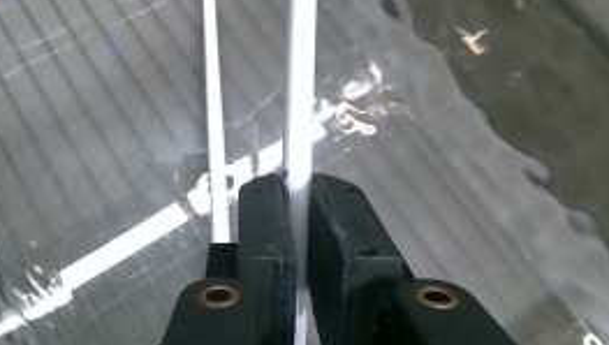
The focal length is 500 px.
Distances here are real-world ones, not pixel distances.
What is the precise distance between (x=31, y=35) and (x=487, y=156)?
0.177 metres

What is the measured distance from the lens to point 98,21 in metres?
0.188

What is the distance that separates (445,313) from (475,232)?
0.391 ft

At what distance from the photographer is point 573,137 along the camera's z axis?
17.6cm

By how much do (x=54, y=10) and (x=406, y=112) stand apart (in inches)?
5.52

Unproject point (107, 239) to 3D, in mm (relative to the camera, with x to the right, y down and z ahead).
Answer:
(-65, 22, 161)

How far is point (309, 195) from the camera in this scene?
0.106 metres

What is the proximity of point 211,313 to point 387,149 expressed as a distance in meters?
0.131

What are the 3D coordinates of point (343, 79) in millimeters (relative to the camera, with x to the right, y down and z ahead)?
(14, -35, 194)

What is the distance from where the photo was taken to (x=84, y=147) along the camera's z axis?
0.170 meters

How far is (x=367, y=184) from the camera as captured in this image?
7.12 inches

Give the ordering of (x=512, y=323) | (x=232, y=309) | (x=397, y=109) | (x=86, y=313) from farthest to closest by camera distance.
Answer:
(x=397, y=109), (x=512, y=323), (x=86, y=313), (x=232, y=309)

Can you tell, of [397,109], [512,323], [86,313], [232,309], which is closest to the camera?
[232,309]

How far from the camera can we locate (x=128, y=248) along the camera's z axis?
0.527 feet

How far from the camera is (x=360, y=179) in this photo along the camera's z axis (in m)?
0.181

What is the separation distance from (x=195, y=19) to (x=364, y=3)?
0.069 m

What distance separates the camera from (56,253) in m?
0.157

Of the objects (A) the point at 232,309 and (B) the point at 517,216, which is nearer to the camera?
(A) the point at 232,309

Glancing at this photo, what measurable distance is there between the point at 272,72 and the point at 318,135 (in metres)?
0.030

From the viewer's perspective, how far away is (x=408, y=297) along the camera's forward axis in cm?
7.2

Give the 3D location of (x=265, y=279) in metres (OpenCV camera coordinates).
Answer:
(-0.006, 0.016, 0.076)

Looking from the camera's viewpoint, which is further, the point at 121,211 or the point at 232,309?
the point at 121,211

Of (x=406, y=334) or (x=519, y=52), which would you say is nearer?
(x=406, y=334)
